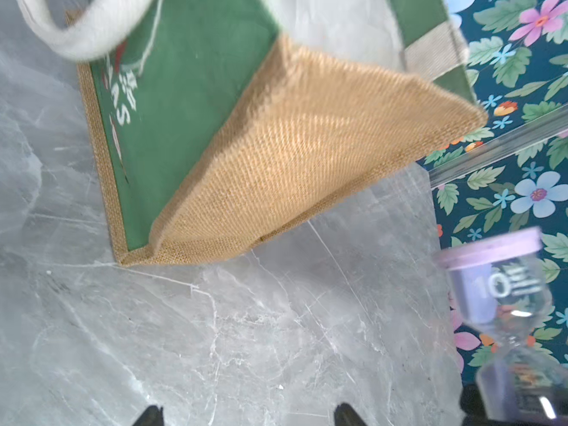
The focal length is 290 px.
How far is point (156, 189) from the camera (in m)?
0.193
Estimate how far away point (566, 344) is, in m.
0.514
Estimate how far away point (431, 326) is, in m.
0.548
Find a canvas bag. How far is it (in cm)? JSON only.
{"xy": [258, 104], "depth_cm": 10.1}
